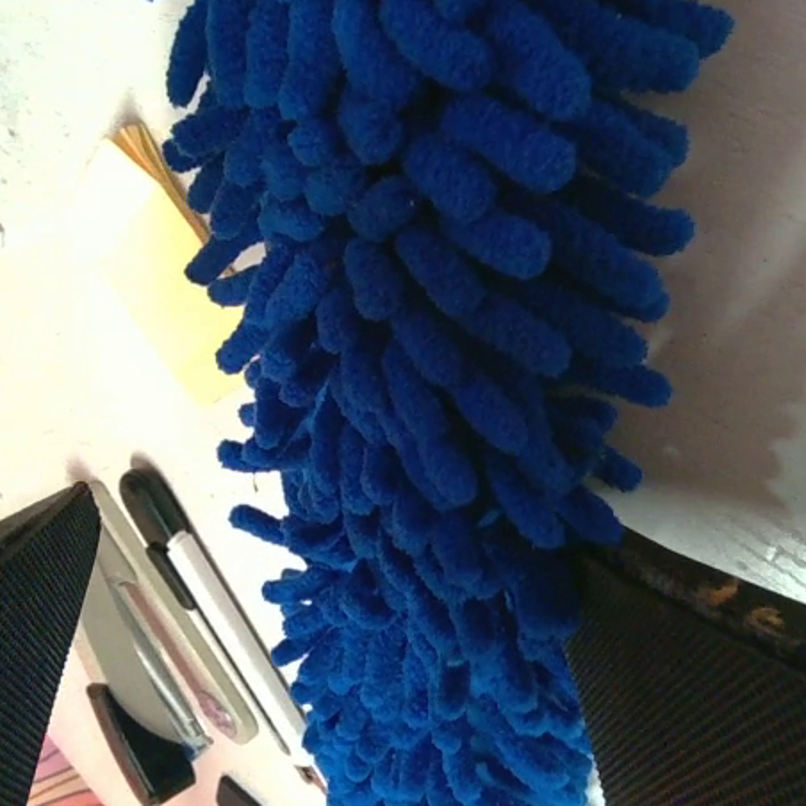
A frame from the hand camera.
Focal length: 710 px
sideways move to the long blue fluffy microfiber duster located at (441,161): 1.8 cm to the right
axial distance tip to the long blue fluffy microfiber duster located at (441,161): 1.2 cm
